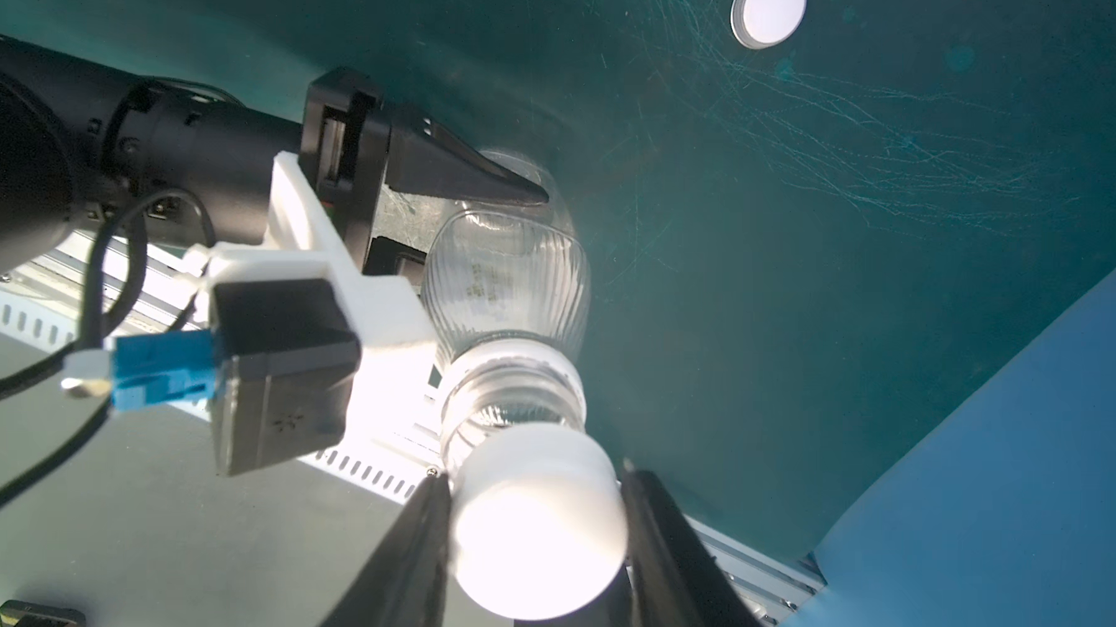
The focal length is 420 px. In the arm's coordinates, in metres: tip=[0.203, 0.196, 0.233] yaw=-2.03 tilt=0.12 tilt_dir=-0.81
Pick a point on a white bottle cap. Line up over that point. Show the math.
White bottle cap: pixel (539, 534)
Where the gripper would land: (522, 222)
Gap right in the picture ≈ -0.002 m
Gap up in the picture ≈ 0.002 m
Picture right, in the arm's axes = (cos(yaw), sin(yaw)) = (cos(-2.03), sin(-2.03)) = (-0.443, -0.896)
Picture up, in the arm's axes = (-sin(yaw), cos(yaw)) = (0.896, -0.443)
Move = gap right × picture right + gap up × picture up = -0.002 × (-0.443, -0.896) + 0.002 × (0.896, -0.443) = (0.003, 0.001) m
Target = tip + move = (0.203, 0.196) + (0.003, 0.001) = (0.206, 0.197) m
Length of the move = √(0.003² + 0.001²) = 0.003 m
Lined up before the move (within 0.02 m)? 0.003 < 0.02, so yes
